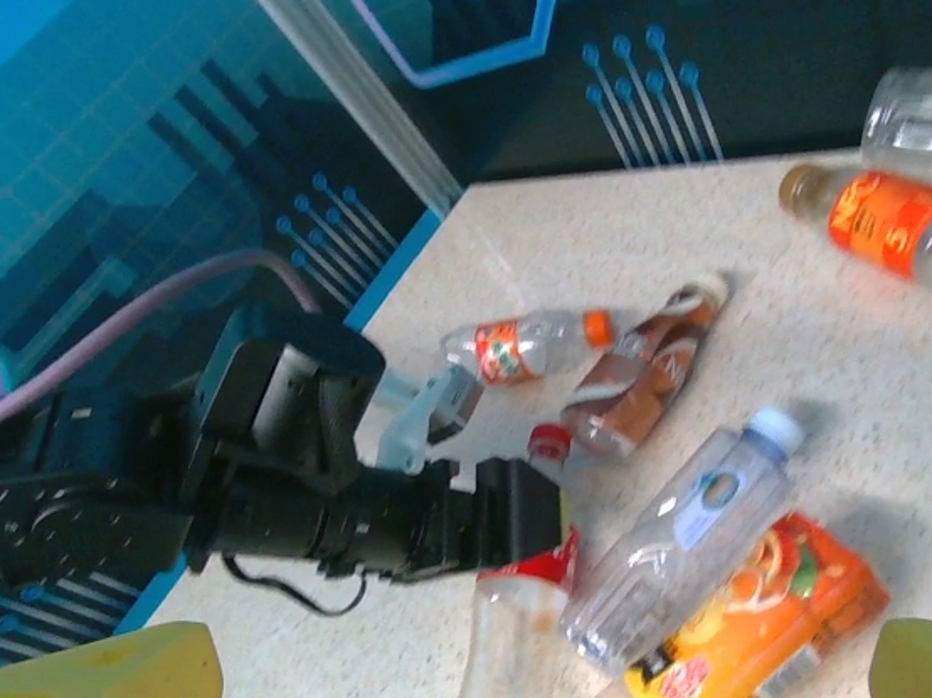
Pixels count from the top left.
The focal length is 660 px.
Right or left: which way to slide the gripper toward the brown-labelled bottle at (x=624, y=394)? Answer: right
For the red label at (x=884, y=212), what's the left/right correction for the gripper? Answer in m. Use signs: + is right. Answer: 0.22
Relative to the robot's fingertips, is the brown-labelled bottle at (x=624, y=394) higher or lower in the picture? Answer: higher
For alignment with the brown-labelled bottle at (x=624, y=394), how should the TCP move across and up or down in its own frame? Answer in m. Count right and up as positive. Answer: 0.06, -0.12
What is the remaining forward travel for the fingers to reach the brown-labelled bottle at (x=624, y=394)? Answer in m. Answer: 0.33
